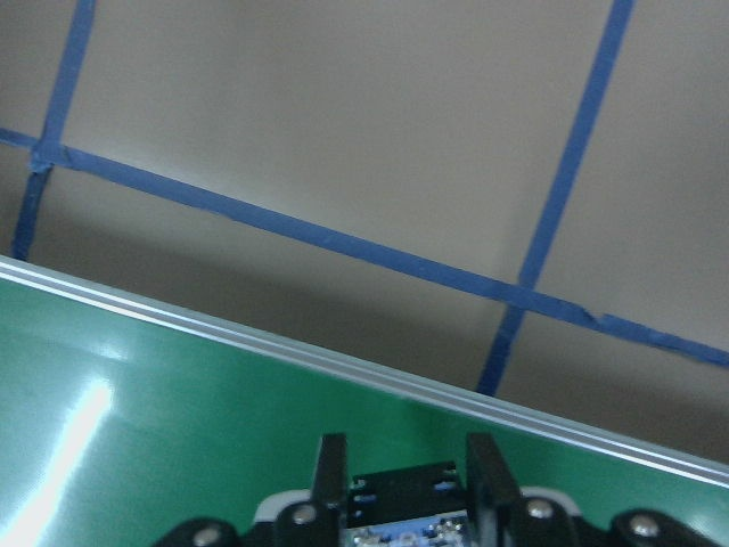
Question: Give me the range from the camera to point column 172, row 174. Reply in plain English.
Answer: The range from the camera to point column 172, row 174 is 25.8 centimetres.

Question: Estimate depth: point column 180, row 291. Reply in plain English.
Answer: The depth of point column 180, row 291 is 26.5 centimetres.

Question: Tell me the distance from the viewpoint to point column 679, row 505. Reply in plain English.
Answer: The camera sees point column 679, row 505 at a depth of 20.0 centimetres.

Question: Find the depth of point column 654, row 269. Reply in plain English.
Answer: The estimated depth of point column 654, row 269 from the camera is 25.9 centimetres.

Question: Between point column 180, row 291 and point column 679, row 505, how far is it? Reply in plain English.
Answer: The distance of point column 679, row 505 from point column 180, row 291 is about 23.6 centimetres.

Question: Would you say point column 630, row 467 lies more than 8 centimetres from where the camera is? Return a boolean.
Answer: True

